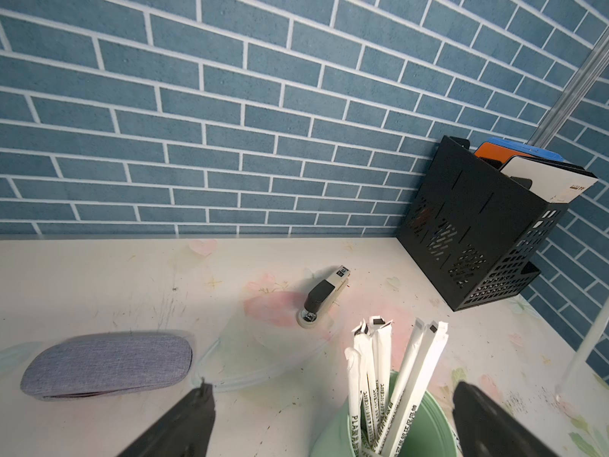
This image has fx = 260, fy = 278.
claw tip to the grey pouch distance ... 349 mm
